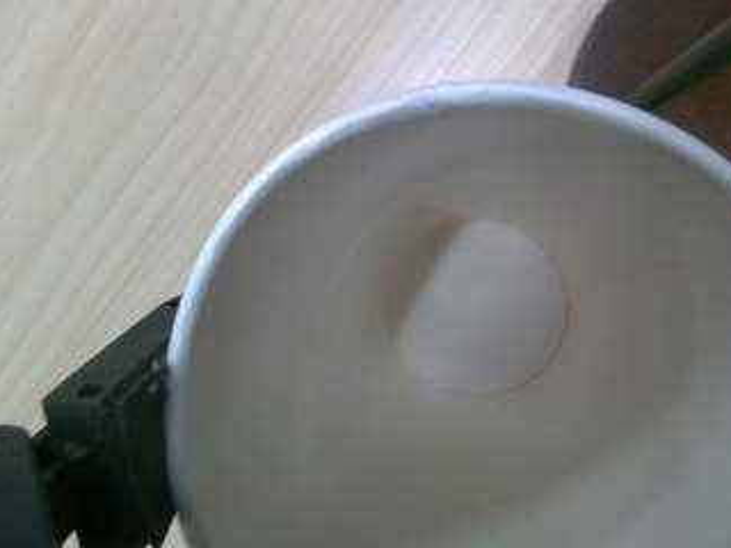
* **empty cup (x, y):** column 494, row 343
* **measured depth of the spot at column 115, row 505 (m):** 0.064
